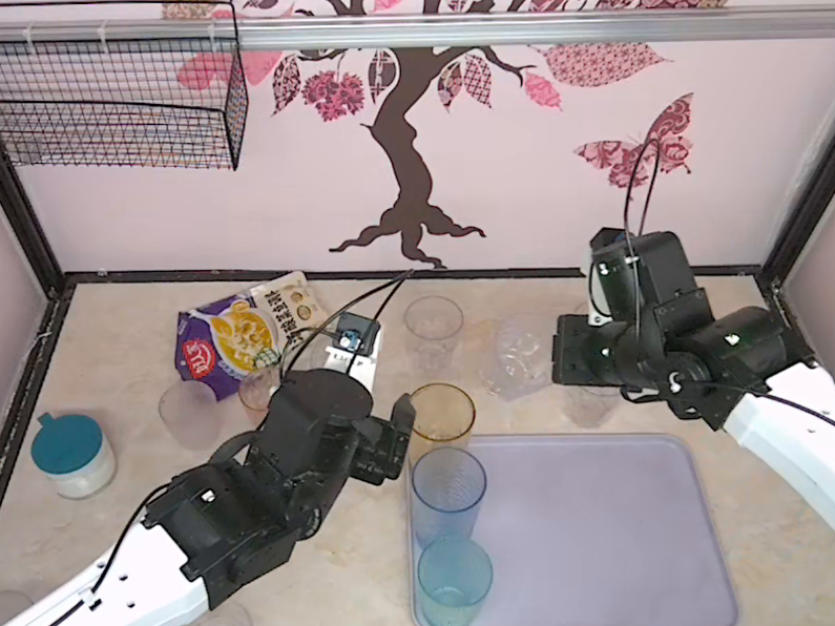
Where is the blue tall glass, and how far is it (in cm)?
(449, 481), 90.1 cm
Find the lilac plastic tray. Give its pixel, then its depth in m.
(606, 540), 0.925 m
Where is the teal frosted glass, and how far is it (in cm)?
(455, 576), 88.8 cm
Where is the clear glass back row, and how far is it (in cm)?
(434, 321), 113.7 cm
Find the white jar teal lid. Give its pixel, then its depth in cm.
(67, 447), 95.1 cm
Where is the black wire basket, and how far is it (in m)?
(165, 101), 0.812 m
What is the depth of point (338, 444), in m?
0.528
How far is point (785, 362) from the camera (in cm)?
52.1
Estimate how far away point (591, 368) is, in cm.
69.6
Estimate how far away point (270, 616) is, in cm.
89.2
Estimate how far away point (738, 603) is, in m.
0.890
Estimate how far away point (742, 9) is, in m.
0.942
